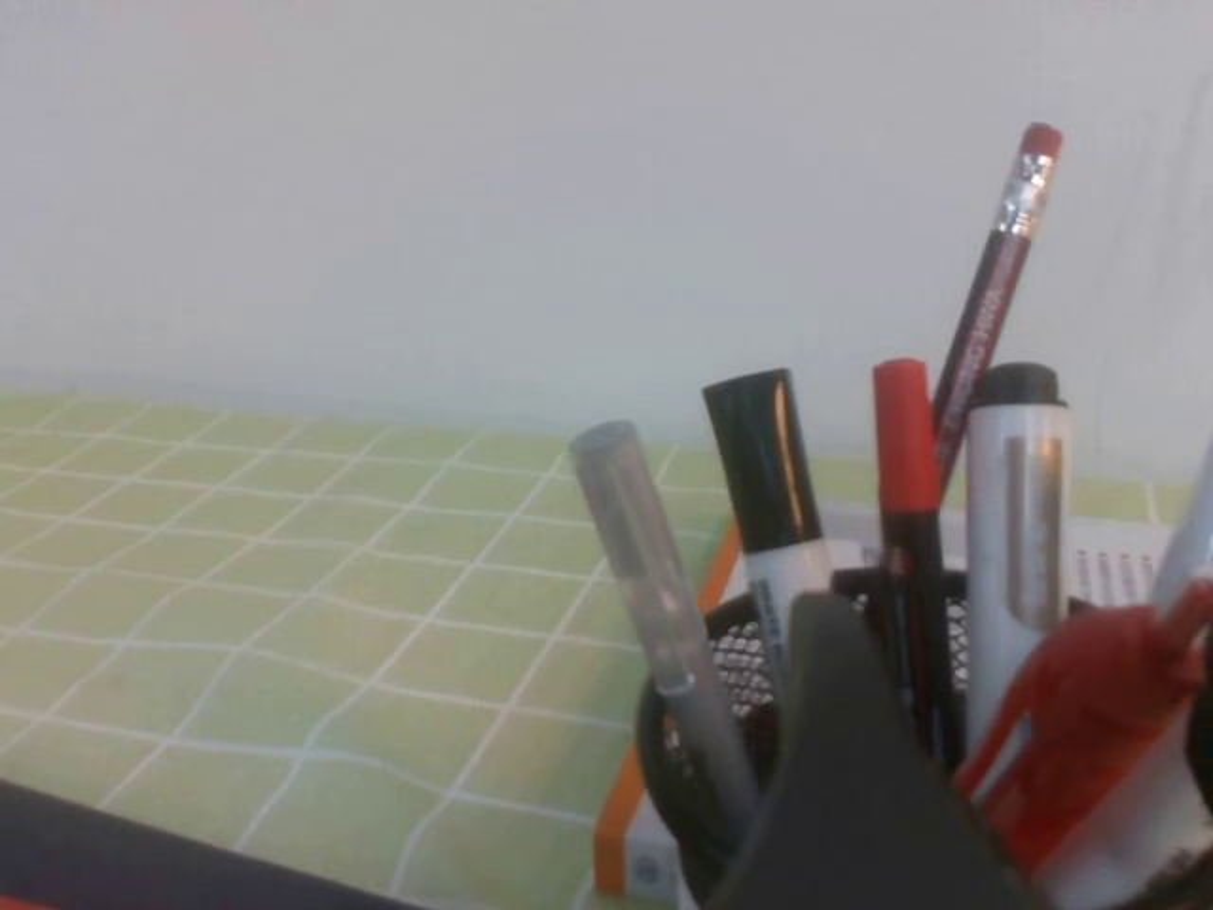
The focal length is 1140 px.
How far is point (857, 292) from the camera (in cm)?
47.7
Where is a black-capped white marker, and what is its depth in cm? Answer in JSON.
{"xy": [768, 476], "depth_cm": 20.2}
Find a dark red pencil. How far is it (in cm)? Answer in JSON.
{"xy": [997, 266], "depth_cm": 20.4}
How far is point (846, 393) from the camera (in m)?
0.499
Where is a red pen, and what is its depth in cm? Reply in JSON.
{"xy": [906, 495], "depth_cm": 19.8}
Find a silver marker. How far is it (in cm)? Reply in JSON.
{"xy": [1016, 514], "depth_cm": 19.2}
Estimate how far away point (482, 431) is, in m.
0.566
